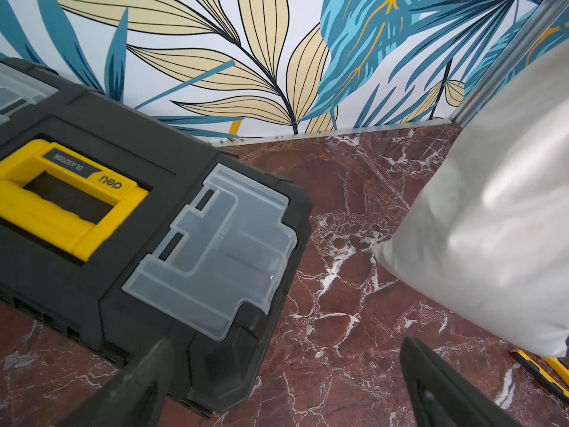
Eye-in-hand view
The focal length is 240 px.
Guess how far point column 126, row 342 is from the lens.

0.166 m

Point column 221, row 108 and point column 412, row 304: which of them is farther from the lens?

Point column 221, row 108

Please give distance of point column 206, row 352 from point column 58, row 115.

0.260 m

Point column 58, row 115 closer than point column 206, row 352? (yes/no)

No

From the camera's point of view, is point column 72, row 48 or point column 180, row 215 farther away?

Point column 72, row 48

